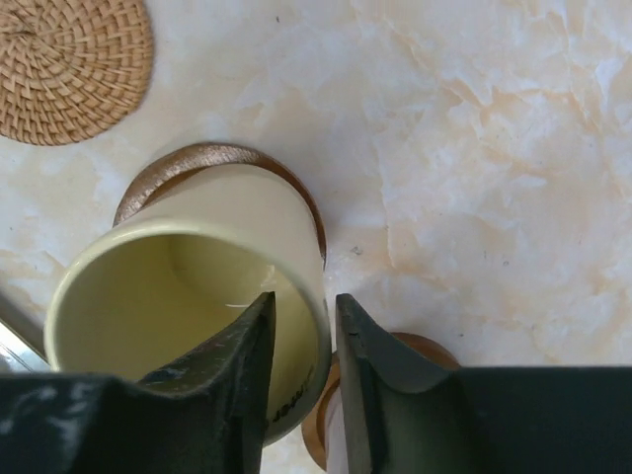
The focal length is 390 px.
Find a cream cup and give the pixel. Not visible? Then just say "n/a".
(237, 212)

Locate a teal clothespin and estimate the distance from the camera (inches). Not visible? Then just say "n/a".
n/a

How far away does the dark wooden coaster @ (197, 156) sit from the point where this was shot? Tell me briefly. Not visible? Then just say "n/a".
Close to 7.4 inches.

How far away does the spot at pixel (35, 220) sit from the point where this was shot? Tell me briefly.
The camera is 7.8 inches from the spot at pixel (35, 220).

